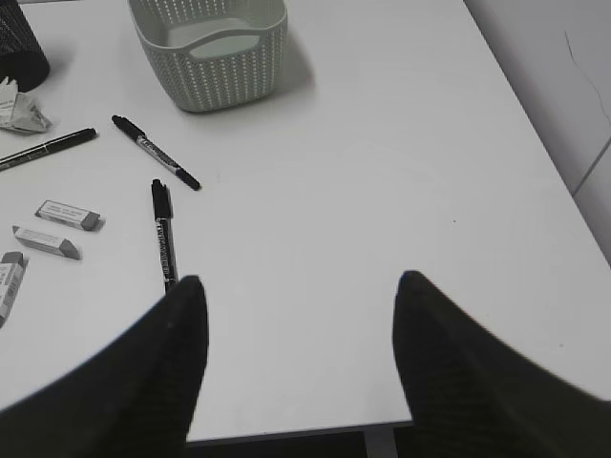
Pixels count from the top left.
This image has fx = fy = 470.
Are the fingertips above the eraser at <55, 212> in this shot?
No.

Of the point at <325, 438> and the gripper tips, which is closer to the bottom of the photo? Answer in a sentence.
The point at <325, 438> is closer to the bottom edge than the gripper tips.

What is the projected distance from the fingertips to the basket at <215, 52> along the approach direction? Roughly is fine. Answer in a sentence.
To be level with the basket at <215, 52>, the gripper must still advance 17 inches.

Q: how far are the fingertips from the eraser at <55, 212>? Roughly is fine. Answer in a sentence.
The gap between the jaw tips and the eraser at <55, 212> is about 15 inches.

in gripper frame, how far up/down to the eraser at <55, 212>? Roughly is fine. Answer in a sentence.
In gripper coordinates, the vertical correction needed to align with the eraser at <55, 212> is 4 inches down.

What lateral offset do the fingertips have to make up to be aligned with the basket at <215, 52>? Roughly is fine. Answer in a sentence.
The lateral offset of the basket at <215, 52> from the gripper fingertips is 3 inches left.

